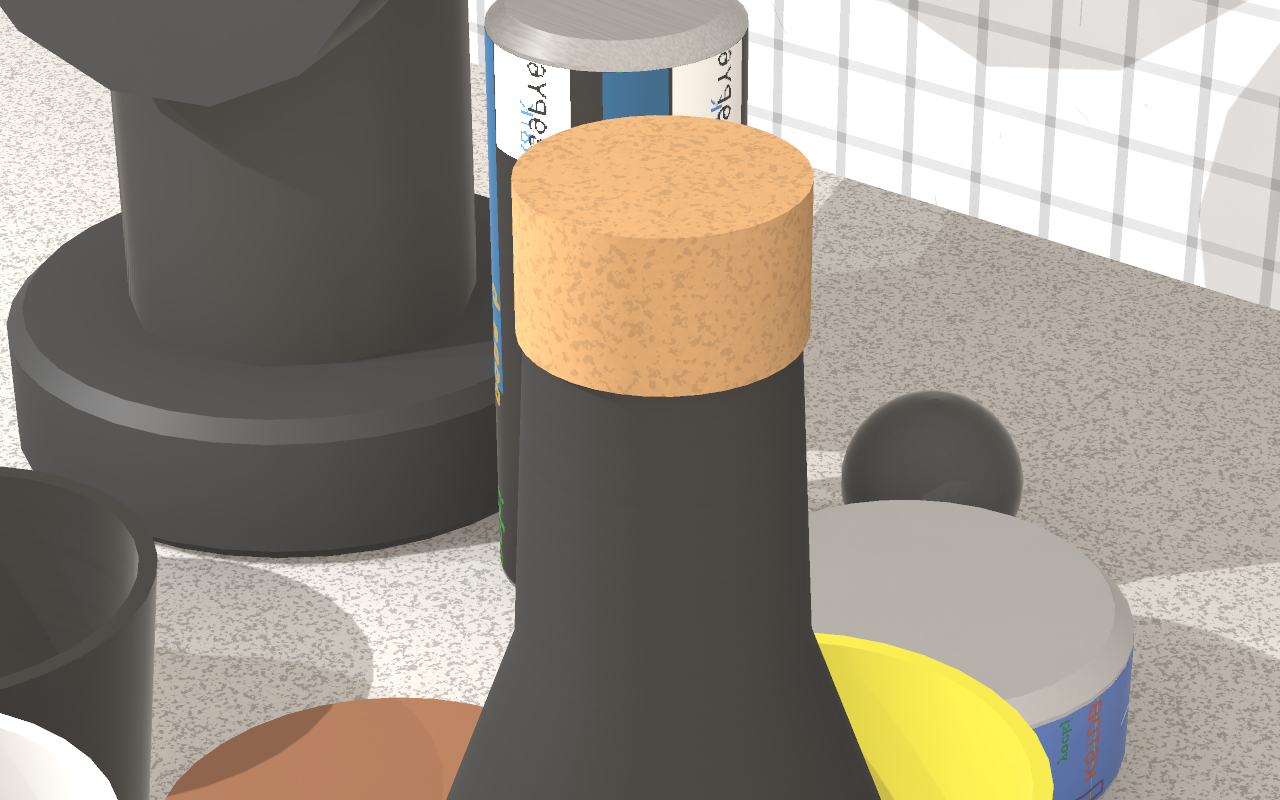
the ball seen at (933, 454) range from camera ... 660 mm.
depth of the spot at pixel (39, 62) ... 950 mm.
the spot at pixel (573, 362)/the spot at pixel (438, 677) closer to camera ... The spot at pixel (573, 362).
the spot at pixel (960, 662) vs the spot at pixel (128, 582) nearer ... The spot at pixel (128, 582).
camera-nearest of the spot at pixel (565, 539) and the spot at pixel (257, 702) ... The spot at pixel (565, 539).
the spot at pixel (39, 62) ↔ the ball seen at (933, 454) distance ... 397 mm.
